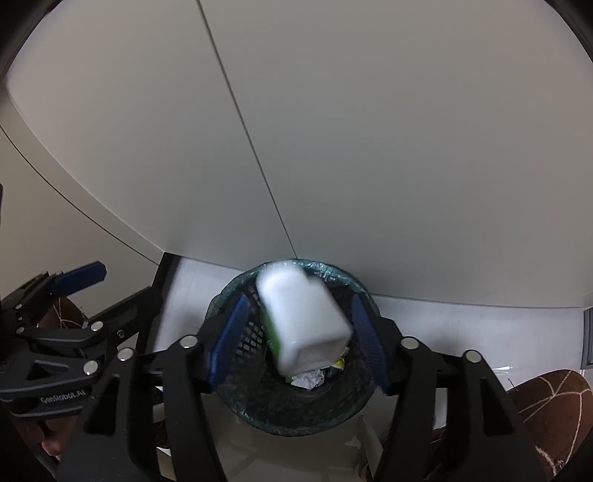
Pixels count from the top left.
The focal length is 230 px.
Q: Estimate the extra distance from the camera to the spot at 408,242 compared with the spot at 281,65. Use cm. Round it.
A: Around 14 cm
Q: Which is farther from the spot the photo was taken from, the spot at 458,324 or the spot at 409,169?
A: The spot at 458,324
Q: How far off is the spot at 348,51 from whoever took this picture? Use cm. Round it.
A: Around 8 cm
